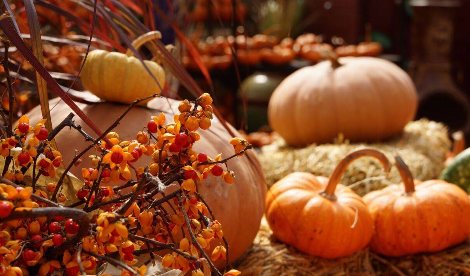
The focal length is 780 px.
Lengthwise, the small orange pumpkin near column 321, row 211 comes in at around 16.9 cm.
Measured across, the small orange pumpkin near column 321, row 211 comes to 10.9 cm.
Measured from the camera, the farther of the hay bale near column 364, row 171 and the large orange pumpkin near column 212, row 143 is the hay bale.
